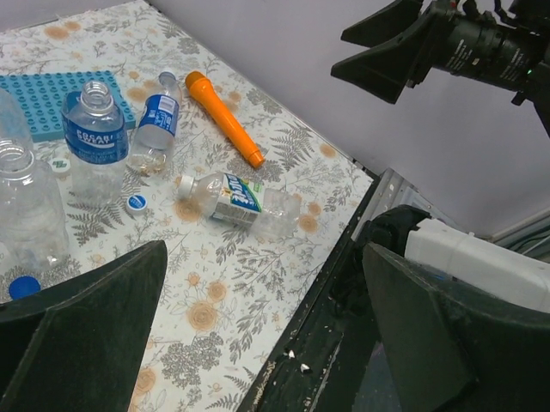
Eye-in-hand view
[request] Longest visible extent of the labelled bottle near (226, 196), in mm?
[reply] 194 mm.
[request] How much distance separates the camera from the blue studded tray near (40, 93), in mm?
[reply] 534 mm.
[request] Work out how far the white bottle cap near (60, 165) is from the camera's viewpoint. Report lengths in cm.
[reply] 49.4 cm.
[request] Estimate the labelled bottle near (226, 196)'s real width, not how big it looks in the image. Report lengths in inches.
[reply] 2.8 in.
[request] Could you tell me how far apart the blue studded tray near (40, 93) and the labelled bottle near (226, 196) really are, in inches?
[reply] 13.6 in.
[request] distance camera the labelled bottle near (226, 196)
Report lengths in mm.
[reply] 513 mm.
